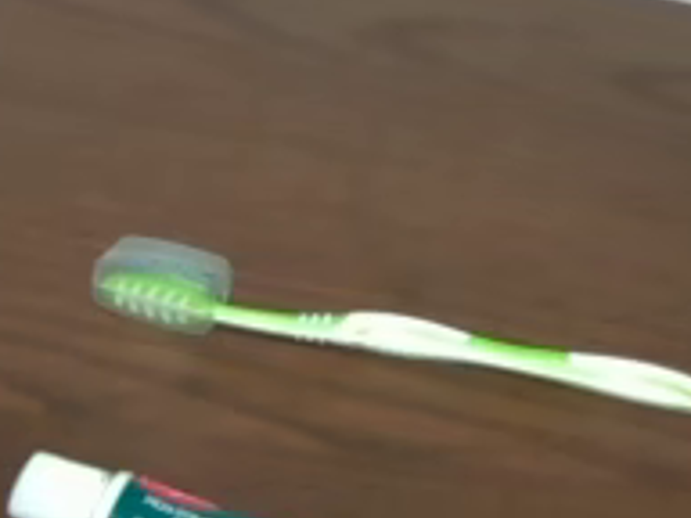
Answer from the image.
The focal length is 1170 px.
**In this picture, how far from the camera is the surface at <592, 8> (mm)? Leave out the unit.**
576

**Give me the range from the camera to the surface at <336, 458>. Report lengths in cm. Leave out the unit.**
31.6

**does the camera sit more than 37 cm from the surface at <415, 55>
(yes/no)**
Yes.

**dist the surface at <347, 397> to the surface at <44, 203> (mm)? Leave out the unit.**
119

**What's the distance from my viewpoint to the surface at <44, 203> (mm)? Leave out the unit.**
380

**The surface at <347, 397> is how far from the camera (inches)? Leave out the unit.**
13.2

